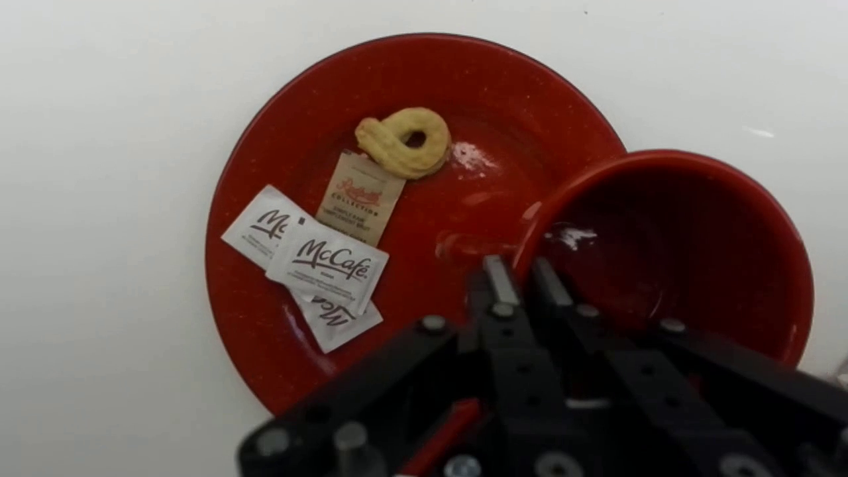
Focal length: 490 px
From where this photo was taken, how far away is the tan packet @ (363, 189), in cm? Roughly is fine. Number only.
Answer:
29
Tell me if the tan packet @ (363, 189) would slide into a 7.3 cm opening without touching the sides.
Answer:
Yes.
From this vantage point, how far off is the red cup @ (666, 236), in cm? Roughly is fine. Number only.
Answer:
20
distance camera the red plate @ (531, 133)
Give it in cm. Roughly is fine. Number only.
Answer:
28
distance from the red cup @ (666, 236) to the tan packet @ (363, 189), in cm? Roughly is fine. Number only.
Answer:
16
